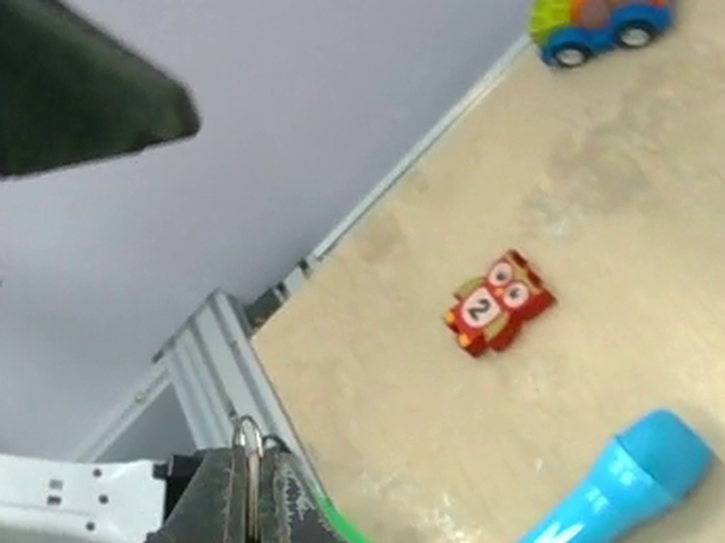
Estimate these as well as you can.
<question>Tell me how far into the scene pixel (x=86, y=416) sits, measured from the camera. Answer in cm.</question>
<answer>Its depth is about 89.8cm.</answer>
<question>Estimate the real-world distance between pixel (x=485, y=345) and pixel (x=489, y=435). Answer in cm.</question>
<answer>The distance is about 6.2cm.</answer>
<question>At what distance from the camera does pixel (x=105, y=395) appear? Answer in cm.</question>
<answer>I'd say 89.3cm.</answer>
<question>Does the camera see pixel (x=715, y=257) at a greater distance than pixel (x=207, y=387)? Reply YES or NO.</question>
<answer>NO</answer>
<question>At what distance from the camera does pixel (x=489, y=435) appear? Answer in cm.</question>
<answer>Depth: 61.5cm.</answer>
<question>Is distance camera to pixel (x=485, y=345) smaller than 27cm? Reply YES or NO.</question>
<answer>NO</answer>
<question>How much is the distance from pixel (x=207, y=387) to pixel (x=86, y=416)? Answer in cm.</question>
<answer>17.1cm or so.</answer>
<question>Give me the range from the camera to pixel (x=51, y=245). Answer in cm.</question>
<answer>Around 76.8cm.</answer>
